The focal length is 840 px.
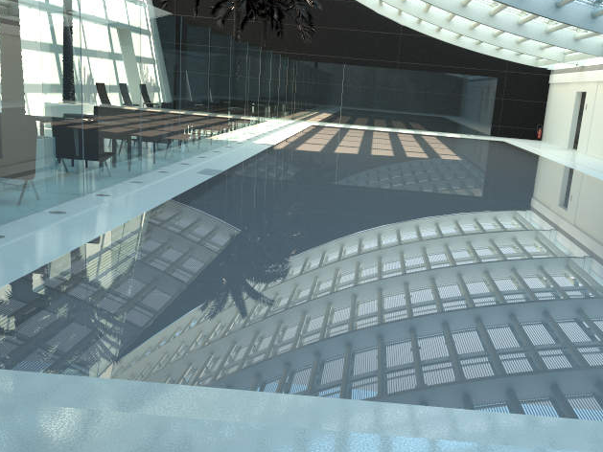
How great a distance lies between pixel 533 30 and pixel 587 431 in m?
25.7

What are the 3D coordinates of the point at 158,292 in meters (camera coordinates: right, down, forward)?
(-1.15, 0.54, 6.86)

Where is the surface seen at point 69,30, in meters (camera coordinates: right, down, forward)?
(-2.79, -2.31, 10.90)

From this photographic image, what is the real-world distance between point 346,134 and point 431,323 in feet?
89.0

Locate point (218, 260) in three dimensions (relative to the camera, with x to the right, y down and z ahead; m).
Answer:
(-0.81, 0.35, 8.24)

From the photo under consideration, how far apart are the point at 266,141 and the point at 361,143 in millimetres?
4286

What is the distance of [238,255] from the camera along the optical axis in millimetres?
8588

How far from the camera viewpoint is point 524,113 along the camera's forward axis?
135 ft

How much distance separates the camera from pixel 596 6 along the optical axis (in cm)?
2230

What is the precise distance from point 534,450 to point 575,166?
22.9 meters

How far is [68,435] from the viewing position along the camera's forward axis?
3869 millimetres

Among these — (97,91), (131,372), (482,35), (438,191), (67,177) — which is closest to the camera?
(131,372)

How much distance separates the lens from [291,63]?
125 ft

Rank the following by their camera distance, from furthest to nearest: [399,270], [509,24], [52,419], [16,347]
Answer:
[509,24]
[399,270]
[16,347]
[52,419]

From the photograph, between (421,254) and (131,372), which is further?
(421,254)

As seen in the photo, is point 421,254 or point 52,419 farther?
point 421,254

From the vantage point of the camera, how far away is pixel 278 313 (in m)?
6.45

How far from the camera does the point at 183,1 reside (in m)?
41.7

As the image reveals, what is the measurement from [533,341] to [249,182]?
9.36 m

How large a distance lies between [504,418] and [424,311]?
2.34m

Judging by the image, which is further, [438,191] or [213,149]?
[213,149]

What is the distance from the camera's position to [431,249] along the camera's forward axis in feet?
31.9

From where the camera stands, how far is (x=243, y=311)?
254 inches
